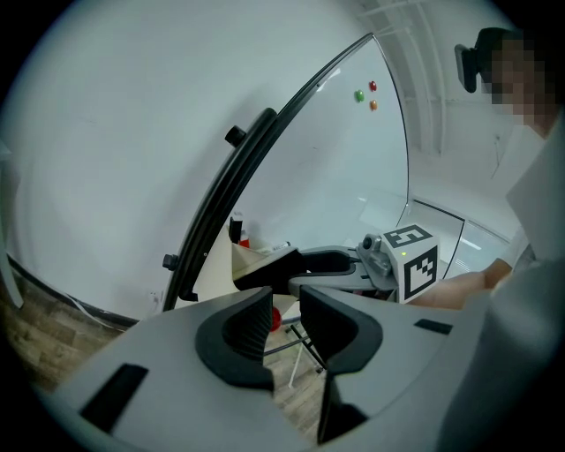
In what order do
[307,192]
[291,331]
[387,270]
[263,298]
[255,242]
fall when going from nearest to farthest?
[263,298] → [387,270] → [255,242] → [307,192] → [291,331]

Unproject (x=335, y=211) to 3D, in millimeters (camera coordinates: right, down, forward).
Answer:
(129, -29, 315)

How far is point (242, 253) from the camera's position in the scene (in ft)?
0.499

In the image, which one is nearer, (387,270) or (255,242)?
(387,270)

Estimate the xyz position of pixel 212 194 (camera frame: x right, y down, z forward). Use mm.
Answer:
(-83, -34, 146)

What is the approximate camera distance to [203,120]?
0.124 metres

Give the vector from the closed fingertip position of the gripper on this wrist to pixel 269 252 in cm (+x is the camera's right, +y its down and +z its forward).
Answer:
(-2.9, -0.5, 10.5)

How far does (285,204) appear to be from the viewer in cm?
22.7

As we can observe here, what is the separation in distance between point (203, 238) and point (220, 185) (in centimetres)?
7.2

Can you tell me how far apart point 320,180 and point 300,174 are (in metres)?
0.054

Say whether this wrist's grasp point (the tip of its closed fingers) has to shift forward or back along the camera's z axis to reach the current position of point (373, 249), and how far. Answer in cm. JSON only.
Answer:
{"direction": "forward", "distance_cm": 4.3}

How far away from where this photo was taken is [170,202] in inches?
5.62

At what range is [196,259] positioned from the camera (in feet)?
0.538

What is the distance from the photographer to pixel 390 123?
0.334 meters

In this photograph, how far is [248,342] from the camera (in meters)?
0.065

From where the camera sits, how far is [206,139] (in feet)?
0.445

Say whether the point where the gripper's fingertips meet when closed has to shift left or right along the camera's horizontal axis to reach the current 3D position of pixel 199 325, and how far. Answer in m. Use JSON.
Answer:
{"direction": "left", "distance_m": 0.047}

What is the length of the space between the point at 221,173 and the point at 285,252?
0.126m

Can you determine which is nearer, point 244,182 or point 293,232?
point 244,182

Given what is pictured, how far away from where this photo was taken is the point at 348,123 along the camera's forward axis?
233 millimetres

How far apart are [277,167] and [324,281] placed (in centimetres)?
16.7

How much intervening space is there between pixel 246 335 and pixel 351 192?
36.6cm

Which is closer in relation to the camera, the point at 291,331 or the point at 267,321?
the point at 267,321

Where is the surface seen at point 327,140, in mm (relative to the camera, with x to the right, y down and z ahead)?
(86, -156, 223)

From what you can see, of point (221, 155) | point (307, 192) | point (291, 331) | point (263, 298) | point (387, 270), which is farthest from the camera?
point (291, 331)

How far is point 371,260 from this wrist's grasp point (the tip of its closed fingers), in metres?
0.110
